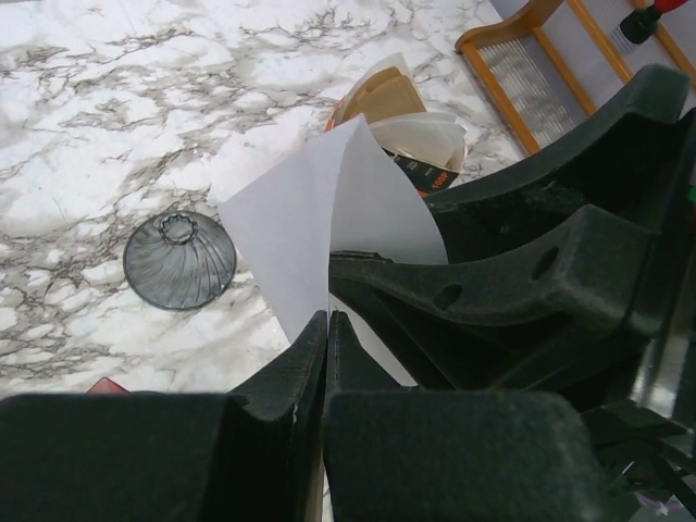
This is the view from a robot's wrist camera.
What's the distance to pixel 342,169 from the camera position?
Approximately 147 millimetres
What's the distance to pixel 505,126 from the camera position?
Approximately 657 millimetres
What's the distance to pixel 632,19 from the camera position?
Approximately 547 millimetres
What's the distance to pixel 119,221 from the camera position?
Approximately 434 millimetres
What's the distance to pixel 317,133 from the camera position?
Approximately 544 millimetres
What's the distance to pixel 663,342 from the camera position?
Approximately 72 millimetres
